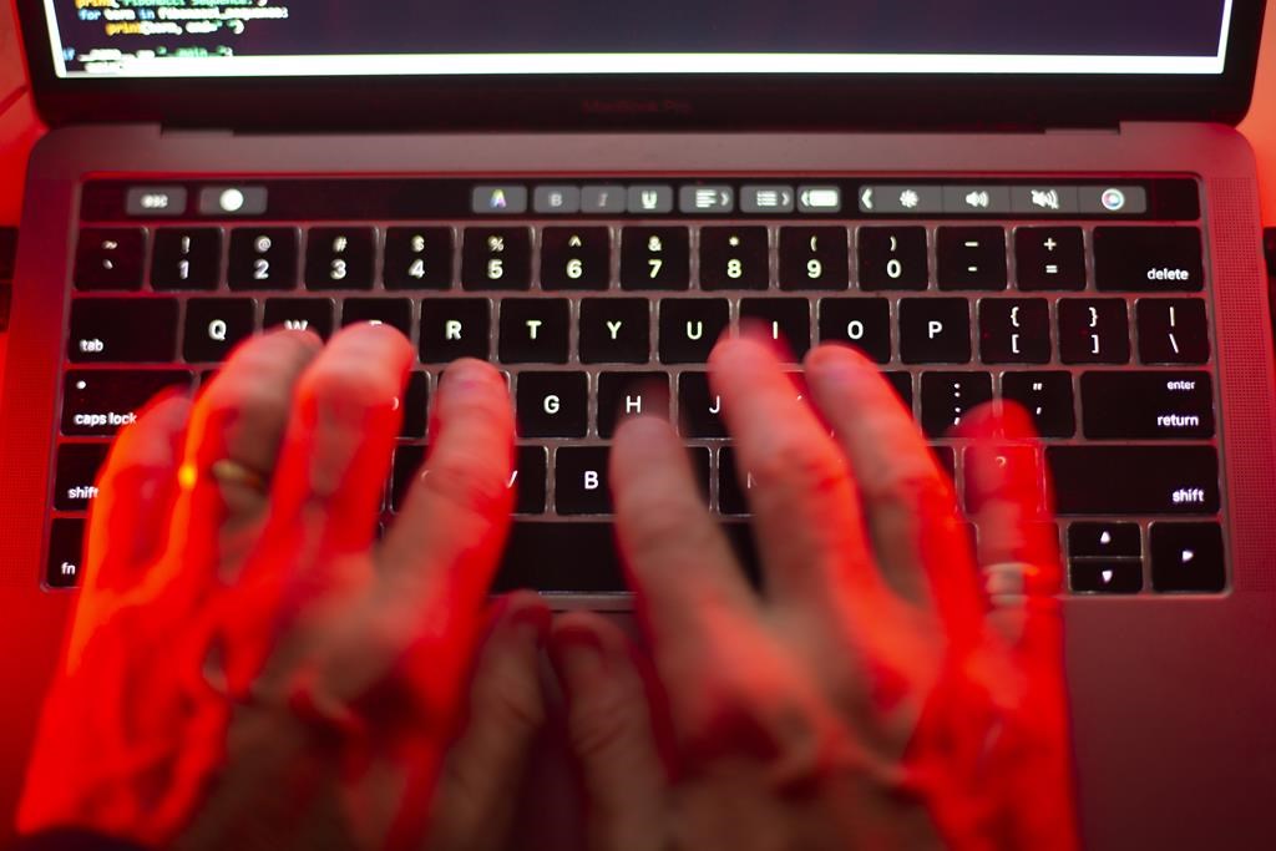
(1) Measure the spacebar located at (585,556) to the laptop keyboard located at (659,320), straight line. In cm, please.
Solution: 6 centimetres
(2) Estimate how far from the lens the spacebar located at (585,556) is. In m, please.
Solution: 0.30 metres
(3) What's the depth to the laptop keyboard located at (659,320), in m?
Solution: 0.32 metres
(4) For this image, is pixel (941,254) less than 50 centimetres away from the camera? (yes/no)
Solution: yes
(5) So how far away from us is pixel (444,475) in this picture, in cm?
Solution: 29 centimetres
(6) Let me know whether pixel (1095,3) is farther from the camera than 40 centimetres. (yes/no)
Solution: no
